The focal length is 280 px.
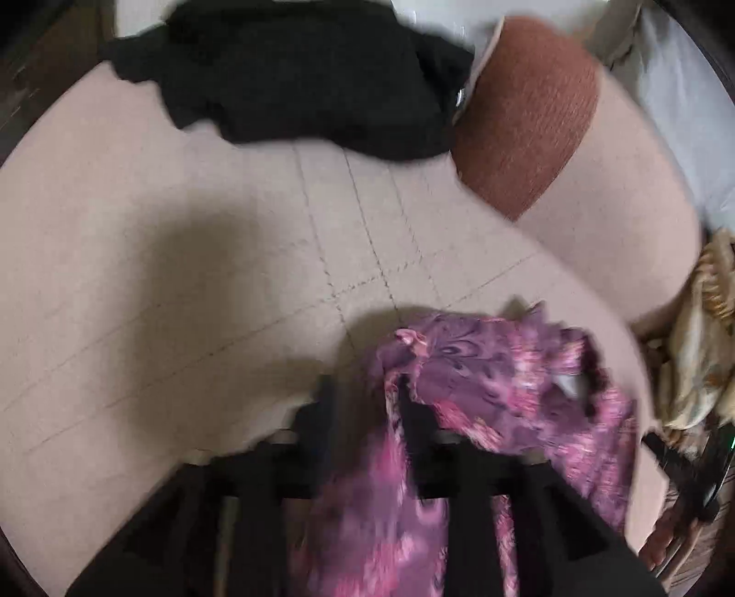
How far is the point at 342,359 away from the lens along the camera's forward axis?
13.7 centimetres

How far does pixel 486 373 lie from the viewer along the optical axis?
0.14 meters

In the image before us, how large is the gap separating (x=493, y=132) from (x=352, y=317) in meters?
0.24

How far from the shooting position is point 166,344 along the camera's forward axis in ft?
0.34

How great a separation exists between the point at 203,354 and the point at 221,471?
0.07 metres

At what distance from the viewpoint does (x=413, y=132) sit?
19.0 centimetres

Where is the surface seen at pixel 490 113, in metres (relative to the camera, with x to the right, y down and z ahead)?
(0.126, -0.197, 0.216)

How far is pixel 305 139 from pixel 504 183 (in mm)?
207

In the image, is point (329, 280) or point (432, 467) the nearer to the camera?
point (432, 467)

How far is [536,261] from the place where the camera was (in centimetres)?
22.4

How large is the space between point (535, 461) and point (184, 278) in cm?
15.8

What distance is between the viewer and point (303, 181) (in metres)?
0.16

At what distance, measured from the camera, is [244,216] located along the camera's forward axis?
0.14 m

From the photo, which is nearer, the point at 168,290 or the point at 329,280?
the point at 168,290

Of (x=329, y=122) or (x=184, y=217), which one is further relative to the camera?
(x=329, y=122)

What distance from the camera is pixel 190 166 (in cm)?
13.3

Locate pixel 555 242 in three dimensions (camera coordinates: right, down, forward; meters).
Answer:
(0.226, -0.079, 0.277)

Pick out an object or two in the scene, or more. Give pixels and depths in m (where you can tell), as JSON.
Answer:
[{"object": "purple garment", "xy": [505, 381]}, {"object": "sofa", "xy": [183, 275], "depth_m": 0.117}]
